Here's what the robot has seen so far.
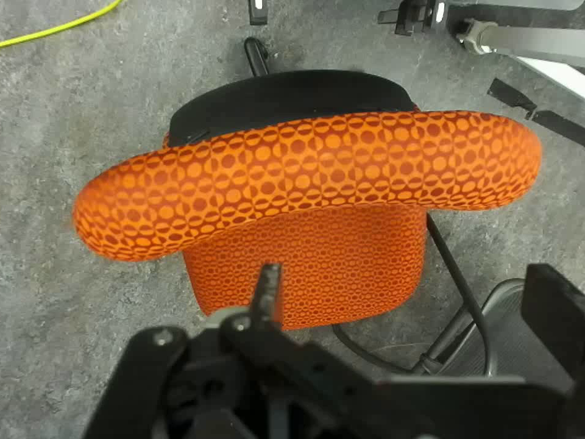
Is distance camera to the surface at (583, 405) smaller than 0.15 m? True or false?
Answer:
True
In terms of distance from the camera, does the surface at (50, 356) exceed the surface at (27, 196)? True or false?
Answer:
True
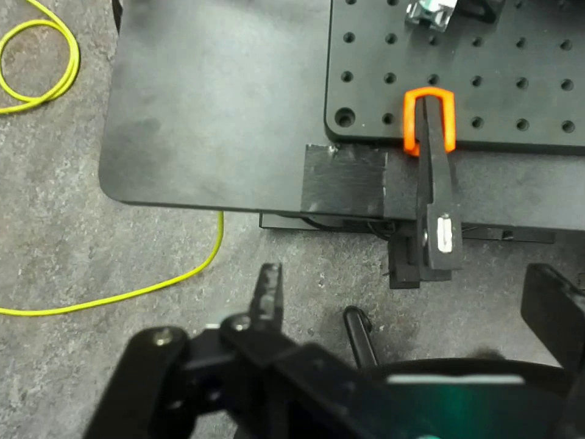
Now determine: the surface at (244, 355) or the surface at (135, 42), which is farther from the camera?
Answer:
The surface at (135, 42)
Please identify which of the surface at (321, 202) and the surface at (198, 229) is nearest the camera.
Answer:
The surface at (321, 202)
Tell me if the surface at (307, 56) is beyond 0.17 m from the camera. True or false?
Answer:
True
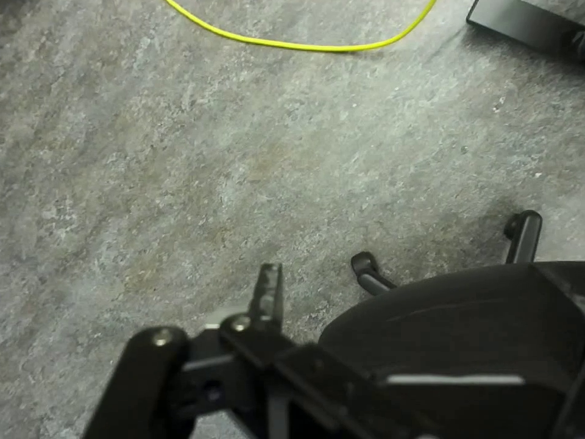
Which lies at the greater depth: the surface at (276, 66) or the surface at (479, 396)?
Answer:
The surface at (276, 66)
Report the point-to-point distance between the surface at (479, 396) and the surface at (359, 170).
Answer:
About 0.9 m
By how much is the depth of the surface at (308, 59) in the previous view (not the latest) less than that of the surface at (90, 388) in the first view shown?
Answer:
1.4 m
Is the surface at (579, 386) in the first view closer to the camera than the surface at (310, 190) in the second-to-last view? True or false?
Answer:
True
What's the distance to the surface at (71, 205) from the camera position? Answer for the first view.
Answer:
About 1.3 m
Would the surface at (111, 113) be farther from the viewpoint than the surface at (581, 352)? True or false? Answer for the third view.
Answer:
True
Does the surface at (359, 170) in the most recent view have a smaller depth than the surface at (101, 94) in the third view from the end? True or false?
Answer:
True
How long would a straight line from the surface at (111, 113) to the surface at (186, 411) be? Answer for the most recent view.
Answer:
About 1.2 m
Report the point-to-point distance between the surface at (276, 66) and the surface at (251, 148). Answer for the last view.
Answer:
About 0.2 m
